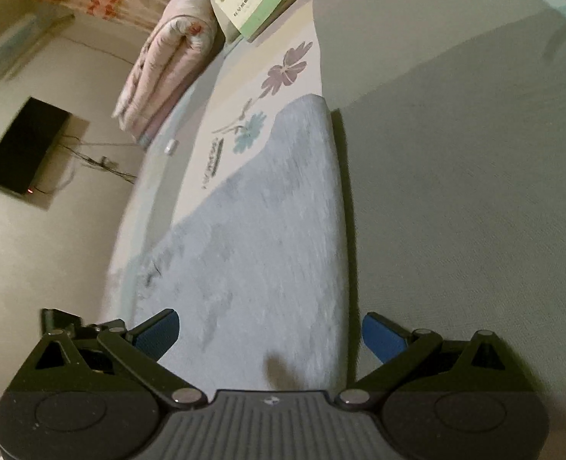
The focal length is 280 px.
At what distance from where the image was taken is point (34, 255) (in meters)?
1.246

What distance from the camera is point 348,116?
0.216 metres

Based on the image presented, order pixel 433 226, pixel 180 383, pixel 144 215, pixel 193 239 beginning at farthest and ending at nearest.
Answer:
pixel 144 215 > pixel 193 239 > pixel 433 226 > pixel 180 383

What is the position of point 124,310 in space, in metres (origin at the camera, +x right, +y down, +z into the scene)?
(-0.427, 0.211, 0.658)

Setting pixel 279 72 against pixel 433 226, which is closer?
pixel 433 226

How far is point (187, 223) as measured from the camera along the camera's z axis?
32.2cm

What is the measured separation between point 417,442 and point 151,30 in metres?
2.956

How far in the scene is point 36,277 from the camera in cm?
122.3

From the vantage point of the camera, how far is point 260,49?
48.5 centimetres

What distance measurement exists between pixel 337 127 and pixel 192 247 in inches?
7.53

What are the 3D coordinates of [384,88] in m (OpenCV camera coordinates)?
(0.081, -0.113, 0.196)

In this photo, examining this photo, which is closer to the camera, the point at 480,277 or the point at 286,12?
the point at 480,277

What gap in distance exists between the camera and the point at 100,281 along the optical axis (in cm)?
151.7

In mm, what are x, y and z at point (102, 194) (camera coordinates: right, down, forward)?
(-1232, -267, 1664)

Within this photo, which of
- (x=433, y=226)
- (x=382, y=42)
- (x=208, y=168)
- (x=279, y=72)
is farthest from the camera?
(x=208, y=168)

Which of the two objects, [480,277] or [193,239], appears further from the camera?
[193,239]

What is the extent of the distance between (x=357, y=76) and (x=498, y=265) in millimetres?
206

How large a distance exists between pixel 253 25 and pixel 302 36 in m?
0.276

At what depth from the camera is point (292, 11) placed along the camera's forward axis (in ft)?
1.449

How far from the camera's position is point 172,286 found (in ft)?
0.986

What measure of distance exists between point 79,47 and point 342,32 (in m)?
2.798

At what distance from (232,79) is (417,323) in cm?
58.5

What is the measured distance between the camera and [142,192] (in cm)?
93.3
